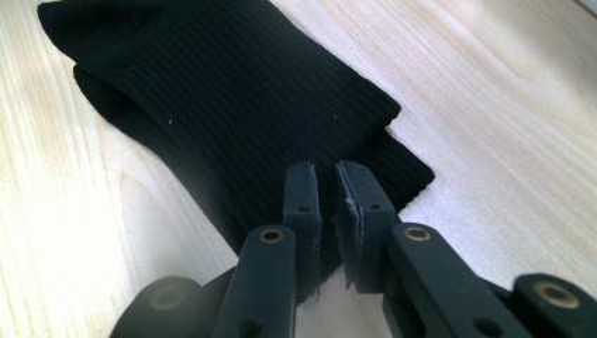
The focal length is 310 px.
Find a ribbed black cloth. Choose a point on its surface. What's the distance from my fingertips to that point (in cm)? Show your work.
Where the fingertips would meet: pixel (322, 186), depth ≈ 11.2 cm
Ribbed black cloth: pixel (202, 73), depth ≈ 13.6 cm
Ahead = object depth - fingertip depth = 13.6 - 11.2 = 2.4 cm
Right of the fingertips ≈ -5.1 cm
Down from the fingertips ≈ -4.9 cm
Distance = sqrt(ahead^2 + right^2 + down^2) = sqrt(2.4^2 + (-5.1)^2 + (-4.9)^2) = 7.5 cm
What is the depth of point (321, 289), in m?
0.11
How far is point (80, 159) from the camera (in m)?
0.14
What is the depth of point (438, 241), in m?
0.07
